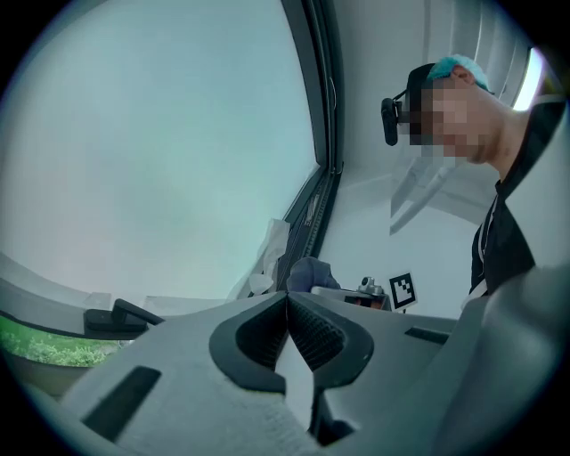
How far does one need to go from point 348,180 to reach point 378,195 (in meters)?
0.163

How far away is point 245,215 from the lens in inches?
14.32

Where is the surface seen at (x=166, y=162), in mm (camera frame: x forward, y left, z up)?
(148, 175, 95)

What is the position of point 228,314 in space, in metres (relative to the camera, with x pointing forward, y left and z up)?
(0.068, 0.034, -0.053)

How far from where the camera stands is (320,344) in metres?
0.066

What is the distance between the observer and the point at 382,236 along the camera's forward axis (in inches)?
18.34

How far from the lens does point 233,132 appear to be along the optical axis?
0.224 meters

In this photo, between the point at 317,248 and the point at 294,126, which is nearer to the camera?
the point at 294,126

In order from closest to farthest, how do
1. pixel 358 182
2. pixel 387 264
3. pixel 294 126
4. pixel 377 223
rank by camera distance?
1. pixel 294 126
2. pixel 387 264
3. pixel 377 223
4. pixel 358 182

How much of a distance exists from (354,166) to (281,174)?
0.452 meters

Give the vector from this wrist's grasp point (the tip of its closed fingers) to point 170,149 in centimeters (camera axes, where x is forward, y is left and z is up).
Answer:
(3.5, 17.6, 16.8)

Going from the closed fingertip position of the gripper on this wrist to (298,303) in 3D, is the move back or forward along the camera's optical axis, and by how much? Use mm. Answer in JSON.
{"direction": "back", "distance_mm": 23}

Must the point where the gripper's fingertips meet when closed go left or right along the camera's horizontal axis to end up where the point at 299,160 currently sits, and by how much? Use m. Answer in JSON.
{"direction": "right", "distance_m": 0.050}

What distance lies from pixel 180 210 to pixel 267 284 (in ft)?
1.139

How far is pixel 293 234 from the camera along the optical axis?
21.06 inches

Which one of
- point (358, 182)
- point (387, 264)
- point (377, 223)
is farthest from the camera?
point (358, 182)

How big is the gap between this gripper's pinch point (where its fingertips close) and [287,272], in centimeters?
39.3

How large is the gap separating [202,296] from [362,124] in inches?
32.39

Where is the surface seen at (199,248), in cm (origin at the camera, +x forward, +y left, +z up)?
(27.0, 19.0, -4.8)

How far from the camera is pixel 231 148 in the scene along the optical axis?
23.8 centimetres

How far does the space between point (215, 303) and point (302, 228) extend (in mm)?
413

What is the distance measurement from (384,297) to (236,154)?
1.274 ft

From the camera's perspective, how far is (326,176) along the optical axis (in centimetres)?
58.7

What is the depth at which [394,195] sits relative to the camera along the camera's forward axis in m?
0.519

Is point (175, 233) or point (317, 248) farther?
point (317, 248)

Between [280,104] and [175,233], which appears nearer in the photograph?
[175,233]

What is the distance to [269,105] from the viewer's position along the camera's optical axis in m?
0.259
